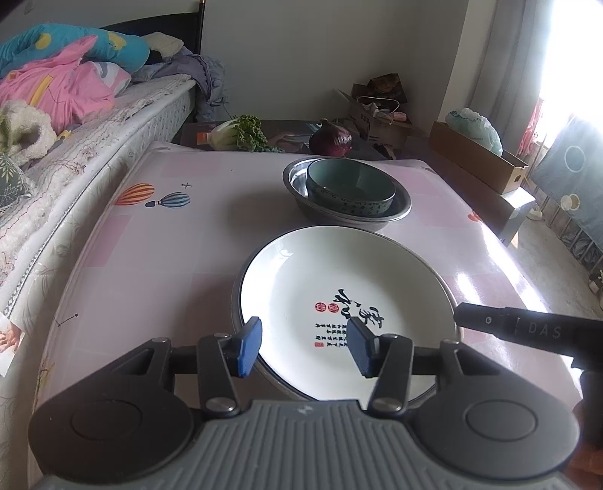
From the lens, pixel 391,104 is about 1.41m away.
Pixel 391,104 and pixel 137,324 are 1.66m apart.
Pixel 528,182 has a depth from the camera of 1.81m.
